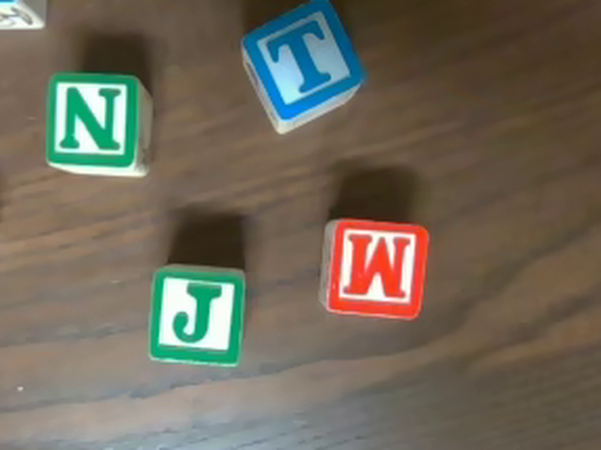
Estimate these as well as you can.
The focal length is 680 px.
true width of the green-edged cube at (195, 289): 0.030 meters.
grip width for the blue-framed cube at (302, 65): 0.032 meters.
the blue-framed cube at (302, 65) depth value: 0.214 meters.
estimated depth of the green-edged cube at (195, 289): 0.222 meters.
